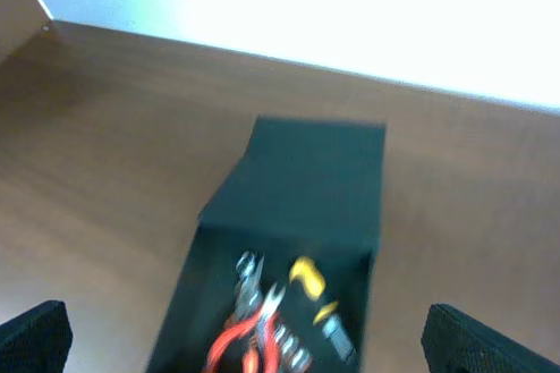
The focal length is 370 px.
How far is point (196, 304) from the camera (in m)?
0.445
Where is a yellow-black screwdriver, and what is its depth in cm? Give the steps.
Position in the image: (303, 272)
Opposite edges: (297, 261), (349, 359)
Size in pixels = √((349 - 297)² + (359 - 261)²) = 111 px
Physical size ≈ 11.5 cm
Depth = focal length · physical size / size in pixels = 370 · 11.5 / 111 = 38.3 cm
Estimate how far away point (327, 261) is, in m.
0.422
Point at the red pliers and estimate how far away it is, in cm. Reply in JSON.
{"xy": [261, 322], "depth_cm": 39.4}
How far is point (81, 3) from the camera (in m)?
0.854
